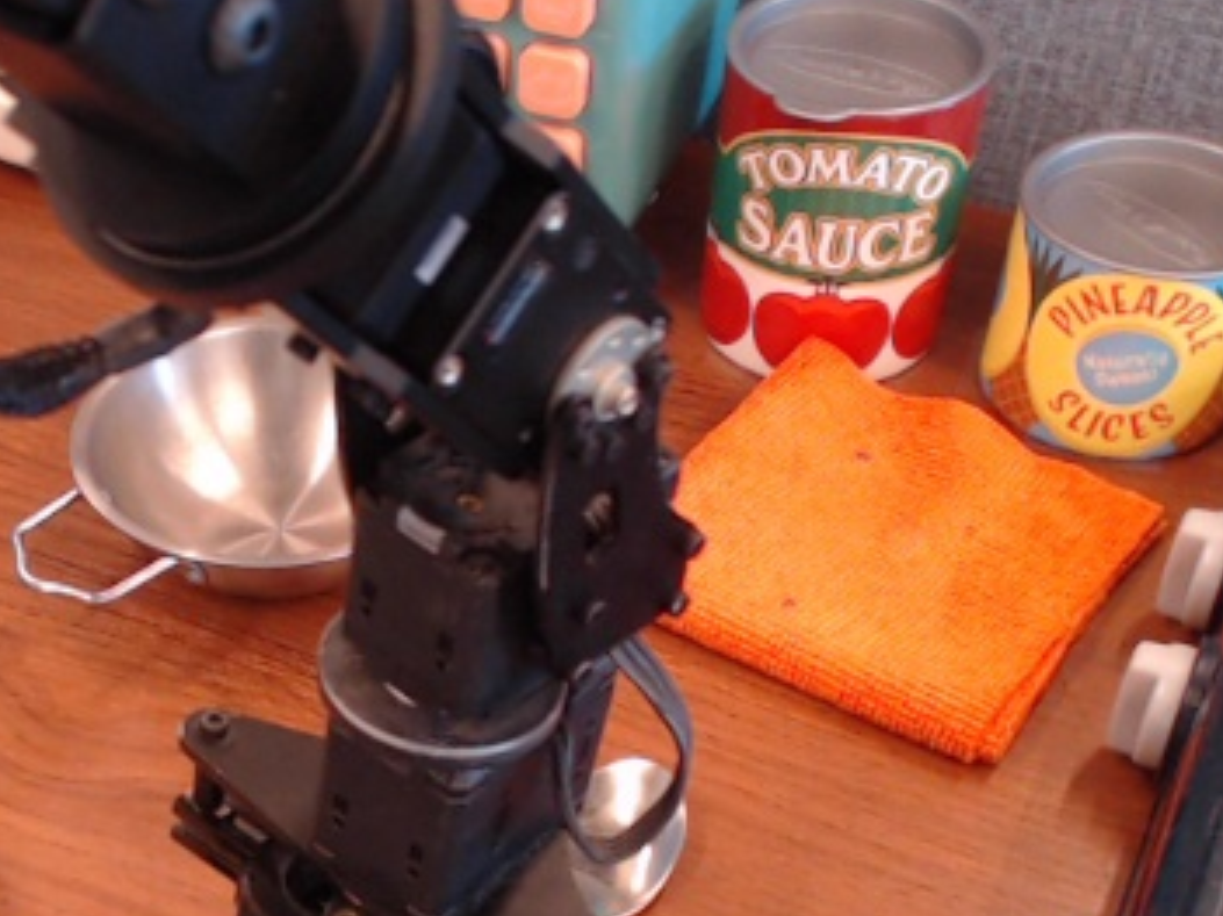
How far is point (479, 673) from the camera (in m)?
0.317
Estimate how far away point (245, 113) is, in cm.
20.3
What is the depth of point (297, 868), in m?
0.381
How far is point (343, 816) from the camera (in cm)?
35.5
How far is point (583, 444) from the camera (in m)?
0.281
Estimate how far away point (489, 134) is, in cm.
24.5
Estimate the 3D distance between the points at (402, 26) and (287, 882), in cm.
19.8
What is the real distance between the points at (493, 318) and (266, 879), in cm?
15.0
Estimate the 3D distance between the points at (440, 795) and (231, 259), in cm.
13.4
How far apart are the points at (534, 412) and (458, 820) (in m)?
0.085
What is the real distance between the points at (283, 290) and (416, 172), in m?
0.018
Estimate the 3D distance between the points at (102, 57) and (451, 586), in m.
0.136
